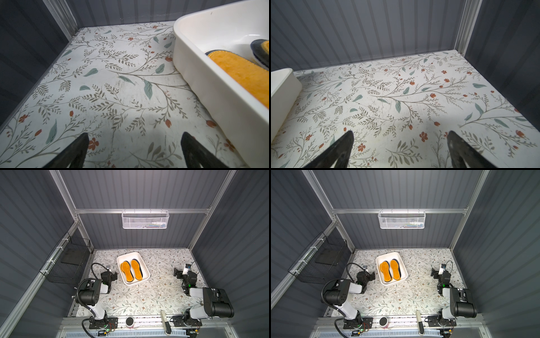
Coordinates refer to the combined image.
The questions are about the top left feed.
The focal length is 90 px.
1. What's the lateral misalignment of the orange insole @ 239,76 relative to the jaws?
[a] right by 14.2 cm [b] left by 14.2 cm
[a] right by 14.2 cm
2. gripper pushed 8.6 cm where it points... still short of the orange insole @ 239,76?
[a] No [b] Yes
[a] No
